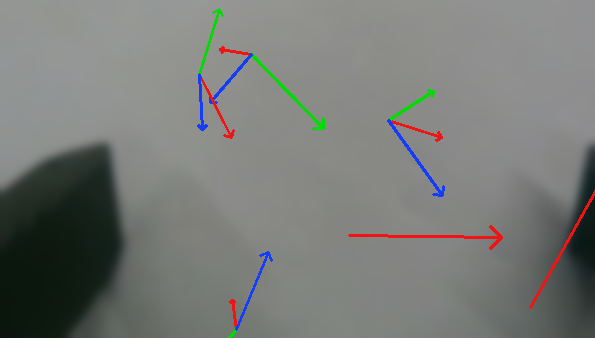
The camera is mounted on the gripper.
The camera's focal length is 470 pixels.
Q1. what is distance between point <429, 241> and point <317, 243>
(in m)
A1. Somewhere around 0.024 m.

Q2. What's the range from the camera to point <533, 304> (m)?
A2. Approximately 0.095 m.

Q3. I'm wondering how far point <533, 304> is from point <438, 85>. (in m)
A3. Looks like 0.053 m.

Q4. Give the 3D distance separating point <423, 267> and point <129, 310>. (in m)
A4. The distance is about 0.060 m.

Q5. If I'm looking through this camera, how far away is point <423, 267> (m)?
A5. I'd estimate 0.098 m.

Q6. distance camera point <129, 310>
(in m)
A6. Roughly 0.095 m.

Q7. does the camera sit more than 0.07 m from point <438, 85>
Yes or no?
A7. Yes

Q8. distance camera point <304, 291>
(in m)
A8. Somewhere near 0.096 m.

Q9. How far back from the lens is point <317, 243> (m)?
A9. It's roughly 0.100 m from the lens.

